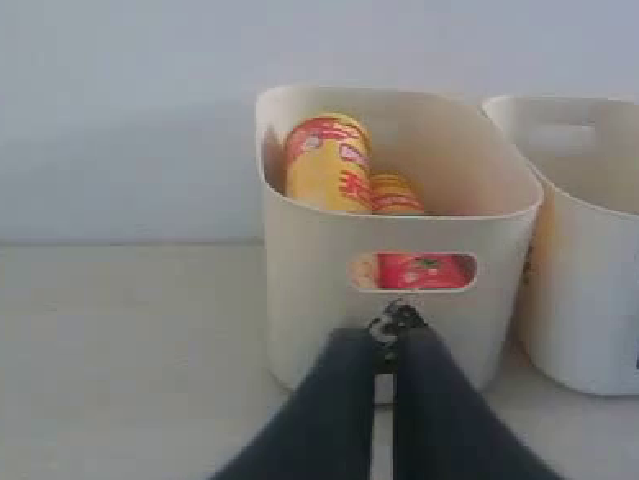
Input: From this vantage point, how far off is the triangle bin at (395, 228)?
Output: 45.9 cm
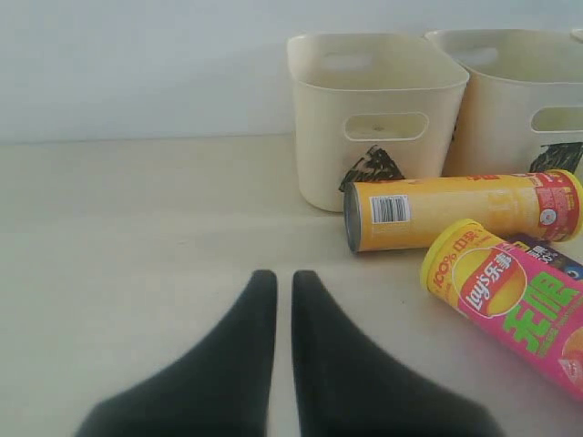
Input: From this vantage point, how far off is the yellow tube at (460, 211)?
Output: 41.0 cm
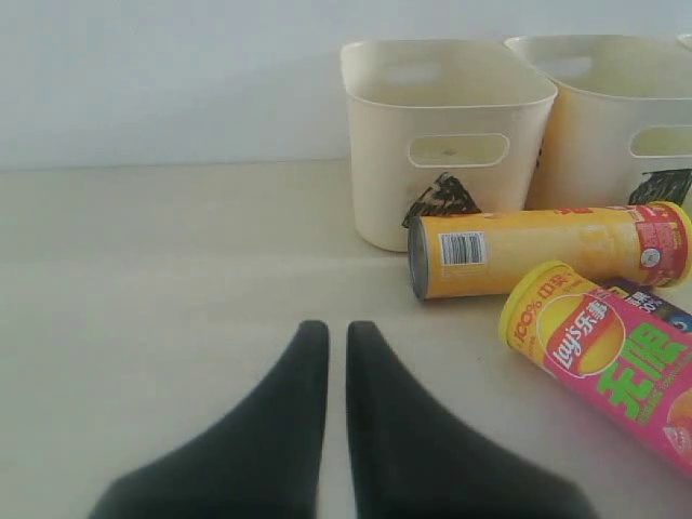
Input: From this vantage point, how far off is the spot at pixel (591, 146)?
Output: 46.0 cm
